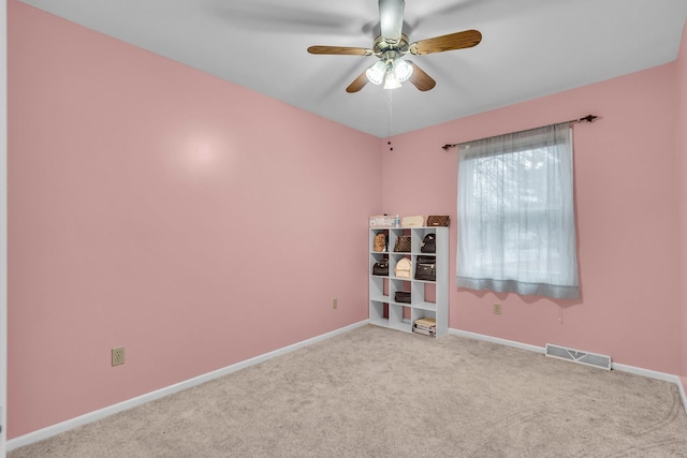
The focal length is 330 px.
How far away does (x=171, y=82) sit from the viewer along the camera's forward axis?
2619 mm

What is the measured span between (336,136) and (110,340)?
303 cm

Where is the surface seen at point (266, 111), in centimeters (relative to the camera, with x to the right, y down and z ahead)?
(-77, -118, 330)

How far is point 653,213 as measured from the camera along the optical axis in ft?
9.06

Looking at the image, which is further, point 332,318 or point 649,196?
point 332,318

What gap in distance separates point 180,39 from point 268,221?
1.65m

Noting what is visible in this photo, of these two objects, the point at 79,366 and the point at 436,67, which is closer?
the point at 79,366

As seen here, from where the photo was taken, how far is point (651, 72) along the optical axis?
278 cm

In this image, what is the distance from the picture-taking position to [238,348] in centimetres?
302

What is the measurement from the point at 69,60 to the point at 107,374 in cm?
211

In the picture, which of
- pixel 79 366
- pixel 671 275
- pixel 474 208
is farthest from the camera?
pixel 474 208

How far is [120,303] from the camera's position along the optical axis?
2334 millimetres

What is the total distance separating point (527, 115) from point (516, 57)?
3.37 feet

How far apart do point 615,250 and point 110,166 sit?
4158 mm

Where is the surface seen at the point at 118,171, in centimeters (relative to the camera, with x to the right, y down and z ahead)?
(-159, -41, 234)

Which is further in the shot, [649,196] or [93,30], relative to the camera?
[649,196]

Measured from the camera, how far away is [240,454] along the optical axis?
1859 mm

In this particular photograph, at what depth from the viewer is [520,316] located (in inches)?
138

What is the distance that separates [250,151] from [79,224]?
1.48 m

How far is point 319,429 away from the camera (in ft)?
6.82

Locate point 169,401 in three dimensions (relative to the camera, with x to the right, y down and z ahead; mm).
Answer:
(-1289, 1277, 2436)

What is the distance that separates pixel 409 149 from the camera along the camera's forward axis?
14.5 ft

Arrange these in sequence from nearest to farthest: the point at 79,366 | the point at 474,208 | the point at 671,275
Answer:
1. the point at 79,366
2. the point at 671,275
3. the point at 474,208
